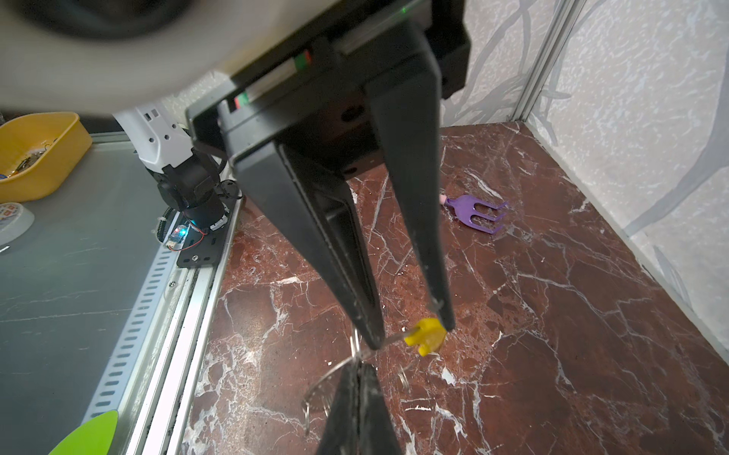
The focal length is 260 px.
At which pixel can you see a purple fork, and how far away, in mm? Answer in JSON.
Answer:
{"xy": [475, 212], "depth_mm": 496}

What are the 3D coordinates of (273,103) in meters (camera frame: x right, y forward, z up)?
(-0.027, 0.084, 0.039)

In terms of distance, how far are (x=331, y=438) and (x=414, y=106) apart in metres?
0.084

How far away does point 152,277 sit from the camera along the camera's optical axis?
0.439m

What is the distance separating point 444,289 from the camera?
86mm

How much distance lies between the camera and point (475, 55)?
2.029 feet

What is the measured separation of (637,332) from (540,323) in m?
0.132

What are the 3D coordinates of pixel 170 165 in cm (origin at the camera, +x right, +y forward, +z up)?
(-26.4, 36.7, 8.6)

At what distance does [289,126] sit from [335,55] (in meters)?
0.024

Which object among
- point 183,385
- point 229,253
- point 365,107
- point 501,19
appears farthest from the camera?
point 501,19

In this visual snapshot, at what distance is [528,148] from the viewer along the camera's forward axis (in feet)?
2.023

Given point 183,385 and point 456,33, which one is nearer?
point 456,33

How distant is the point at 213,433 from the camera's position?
31.2 cm

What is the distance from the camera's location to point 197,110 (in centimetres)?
9.3

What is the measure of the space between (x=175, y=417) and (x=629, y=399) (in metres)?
0.572

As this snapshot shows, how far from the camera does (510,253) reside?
1.469 feet

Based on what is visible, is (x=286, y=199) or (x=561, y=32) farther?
(x=561, y=32)

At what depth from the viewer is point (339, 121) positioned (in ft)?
0.288
